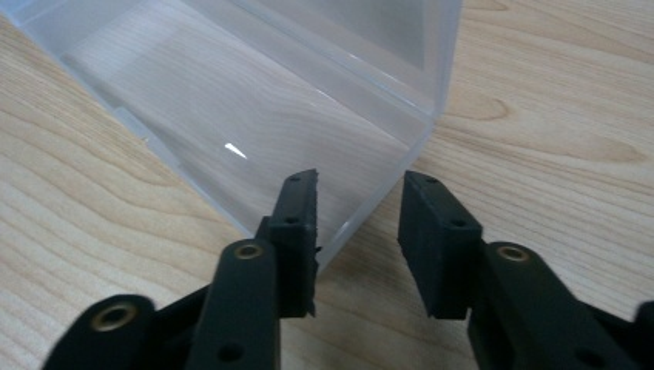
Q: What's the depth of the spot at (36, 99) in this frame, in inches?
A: 6.0 in
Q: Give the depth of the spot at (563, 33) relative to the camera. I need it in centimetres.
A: 15.8 cm
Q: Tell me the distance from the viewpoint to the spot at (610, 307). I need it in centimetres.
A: 10.5 cm
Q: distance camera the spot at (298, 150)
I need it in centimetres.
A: 13.6 cm
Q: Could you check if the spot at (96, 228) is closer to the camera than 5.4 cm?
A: No
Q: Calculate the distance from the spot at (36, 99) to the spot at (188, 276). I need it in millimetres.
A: 118 mm
